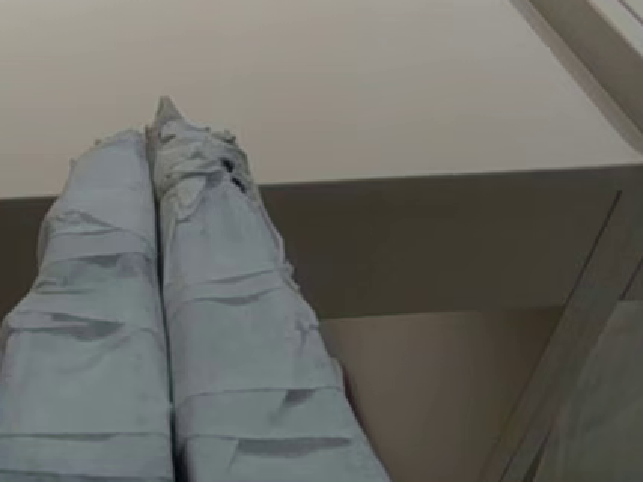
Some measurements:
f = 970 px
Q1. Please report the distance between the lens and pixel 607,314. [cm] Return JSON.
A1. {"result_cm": 54.3}

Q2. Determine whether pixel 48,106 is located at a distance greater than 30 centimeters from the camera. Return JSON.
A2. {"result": true}

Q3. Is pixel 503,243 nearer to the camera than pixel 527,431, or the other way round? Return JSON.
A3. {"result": "pixel 503,243"}

